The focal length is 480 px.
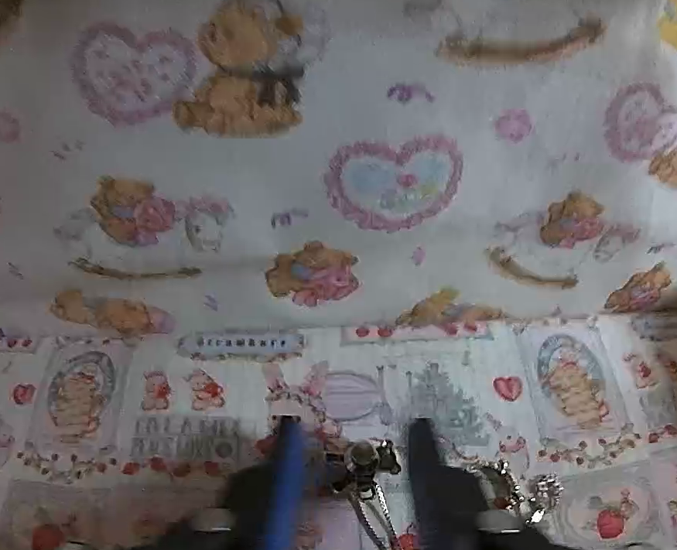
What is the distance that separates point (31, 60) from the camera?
86mm

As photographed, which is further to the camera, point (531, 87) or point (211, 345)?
point (211, 345)

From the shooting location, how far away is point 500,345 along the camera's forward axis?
0.16m

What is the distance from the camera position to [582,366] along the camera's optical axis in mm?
157

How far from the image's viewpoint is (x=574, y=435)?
0.457 ft

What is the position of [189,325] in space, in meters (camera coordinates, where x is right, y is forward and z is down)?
(-0.053, 0.162, 0.017)

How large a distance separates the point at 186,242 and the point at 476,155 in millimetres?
85

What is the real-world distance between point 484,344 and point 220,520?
0.12m

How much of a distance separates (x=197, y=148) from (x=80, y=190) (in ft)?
0.12

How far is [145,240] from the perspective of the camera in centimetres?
13.0

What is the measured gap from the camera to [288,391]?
14.8cm

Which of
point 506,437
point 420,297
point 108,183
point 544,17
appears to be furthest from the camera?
point 420,297

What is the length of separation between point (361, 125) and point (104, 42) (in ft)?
0.21

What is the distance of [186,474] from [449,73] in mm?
130

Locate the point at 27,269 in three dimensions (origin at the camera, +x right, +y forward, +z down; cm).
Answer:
(-10.3, 13.3, -0.4)

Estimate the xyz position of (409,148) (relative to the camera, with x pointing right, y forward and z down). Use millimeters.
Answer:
(18, 117, -32)

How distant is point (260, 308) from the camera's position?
0.520 ft

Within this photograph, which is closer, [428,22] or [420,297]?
[428,22]

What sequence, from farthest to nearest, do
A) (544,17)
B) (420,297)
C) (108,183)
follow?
(420,297) → (108,183) → (544,17)

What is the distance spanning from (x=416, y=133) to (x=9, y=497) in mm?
166

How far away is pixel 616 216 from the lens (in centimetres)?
13.6

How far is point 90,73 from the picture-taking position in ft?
0.30

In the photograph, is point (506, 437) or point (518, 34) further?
point (506, 437)
